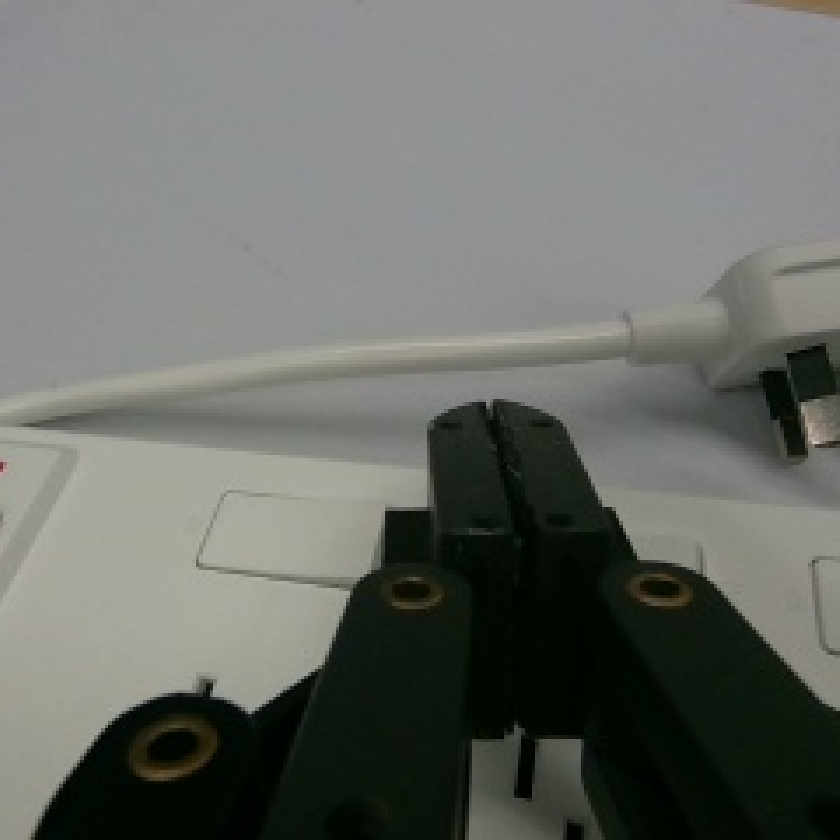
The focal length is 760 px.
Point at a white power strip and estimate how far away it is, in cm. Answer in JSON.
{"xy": [78, 572], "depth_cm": 11.5}
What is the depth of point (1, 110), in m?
0.266
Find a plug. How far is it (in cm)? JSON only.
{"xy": [831, 302], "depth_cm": 12.4}
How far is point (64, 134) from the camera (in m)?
0.250
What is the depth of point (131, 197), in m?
0.222
